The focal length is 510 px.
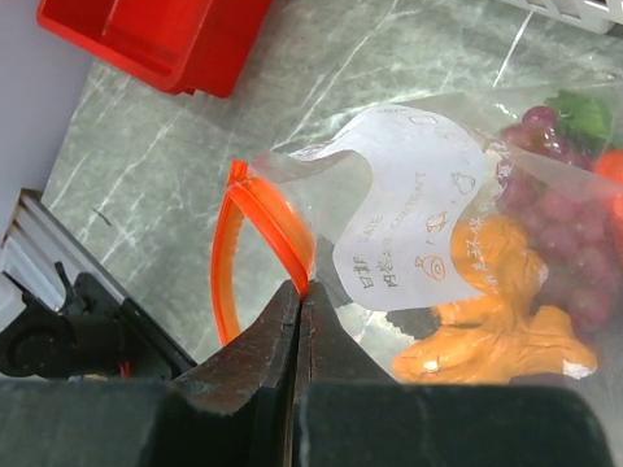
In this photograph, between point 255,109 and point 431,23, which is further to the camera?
point 255,109

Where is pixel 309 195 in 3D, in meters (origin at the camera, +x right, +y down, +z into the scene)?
(-0.001, -0.012, 0.160)

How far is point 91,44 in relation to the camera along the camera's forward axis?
514 millimetres

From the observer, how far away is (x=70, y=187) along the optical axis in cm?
65.5

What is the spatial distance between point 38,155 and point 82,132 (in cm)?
10.1

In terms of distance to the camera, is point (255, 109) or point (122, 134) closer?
point (255, 109)

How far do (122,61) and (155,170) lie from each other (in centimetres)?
12.3

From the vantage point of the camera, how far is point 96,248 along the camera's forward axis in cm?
60.8

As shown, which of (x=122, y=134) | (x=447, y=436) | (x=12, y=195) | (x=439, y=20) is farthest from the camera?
(x=12, y=195)

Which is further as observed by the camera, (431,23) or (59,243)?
(59,243)

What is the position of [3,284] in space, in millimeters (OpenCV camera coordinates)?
(-252, 42, 418)

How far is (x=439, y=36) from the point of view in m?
0.385

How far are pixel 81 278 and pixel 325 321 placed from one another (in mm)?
563

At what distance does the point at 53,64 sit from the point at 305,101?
0.406 meters

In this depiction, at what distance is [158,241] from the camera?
54.3 centimetres

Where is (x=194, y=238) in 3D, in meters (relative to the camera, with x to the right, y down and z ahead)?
(-0.118, 0.004, 0.513)

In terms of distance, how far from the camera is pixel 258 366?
8.5cm

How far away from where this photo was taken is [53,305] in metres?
0.638

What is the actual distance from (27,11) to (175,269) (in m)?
0.380

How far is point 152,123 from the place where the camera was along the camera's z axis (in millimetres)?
573

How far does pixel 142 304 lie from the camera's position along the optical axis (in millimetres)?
550

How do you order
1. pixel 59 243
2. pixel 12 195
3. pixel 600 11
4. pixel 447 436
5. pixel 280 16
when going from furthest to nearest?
pixel 12 195 > pixel 59 243 > pixel 280 16 > pixel 600 11 > pixel 447 436

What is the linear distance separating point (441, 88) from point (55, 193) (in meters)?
0.530
